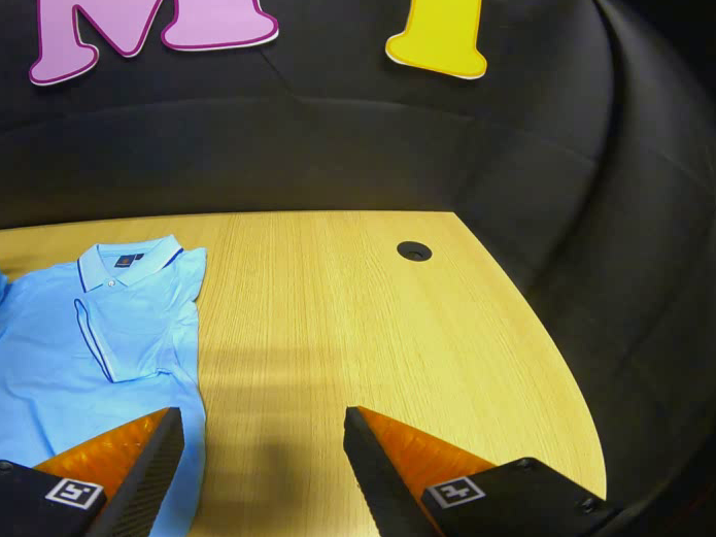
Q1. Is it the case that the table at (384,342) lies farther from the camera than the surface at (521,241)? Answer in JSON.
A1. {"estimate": false}

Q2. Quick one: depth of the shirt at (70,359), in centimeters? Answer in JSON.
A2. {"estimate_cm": 24.7}

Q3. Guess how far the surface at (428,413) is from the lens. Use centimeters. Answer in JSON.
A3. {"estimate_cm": 27.3}

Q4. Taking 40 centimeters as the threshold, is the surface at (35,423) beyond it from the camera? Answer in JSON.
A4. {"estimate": false}

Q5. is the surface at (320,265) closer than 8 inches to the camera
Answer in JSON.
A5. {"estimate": false}

